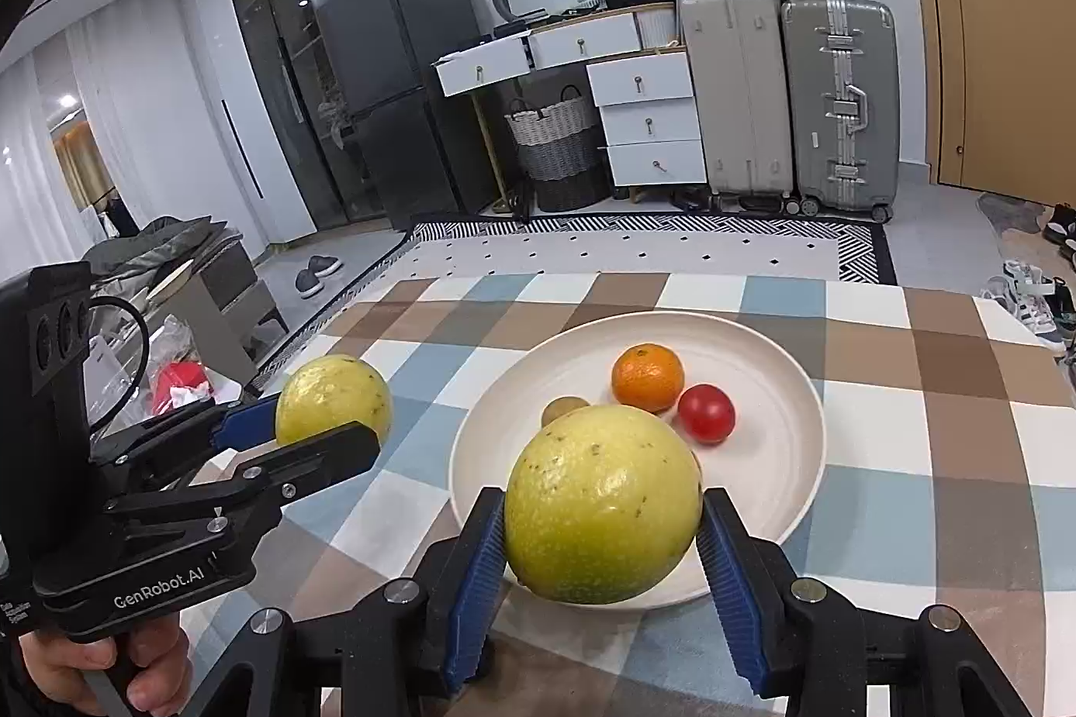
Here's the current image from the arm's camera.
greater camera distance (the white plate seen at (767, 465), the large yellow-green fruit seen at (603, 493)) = The white plate
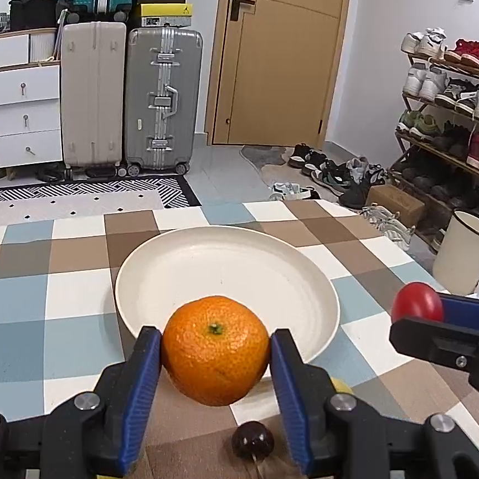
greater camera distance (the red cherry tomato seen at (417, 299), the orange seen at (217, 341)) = The red cherry tomato
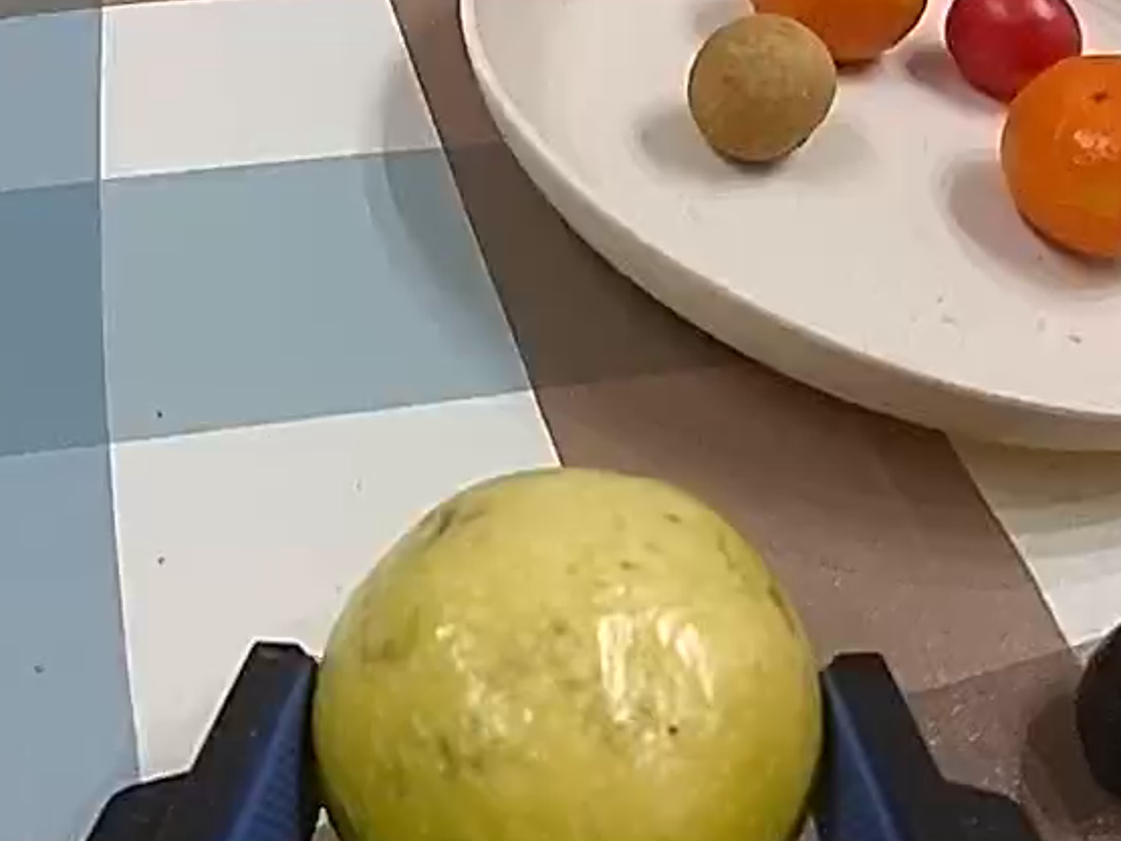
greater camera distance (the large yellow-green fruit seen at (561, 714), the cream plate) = The cream plate
